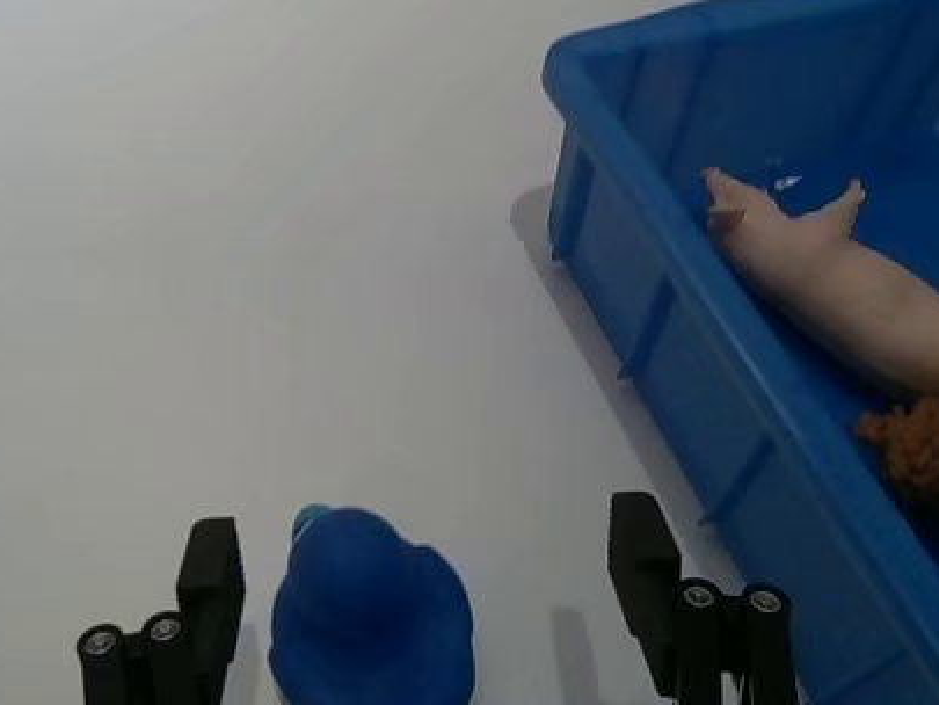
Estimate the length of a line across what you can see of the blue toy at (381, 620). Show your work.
True size ≈ 4.1 cm
Opposite edges: (274, 620), (471, 620)
Size in the image = 471 − 274 = 197 px
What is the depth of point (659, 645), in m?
0.151
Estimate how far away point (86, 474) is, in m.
0.230
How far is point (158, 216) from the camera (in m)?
0.287
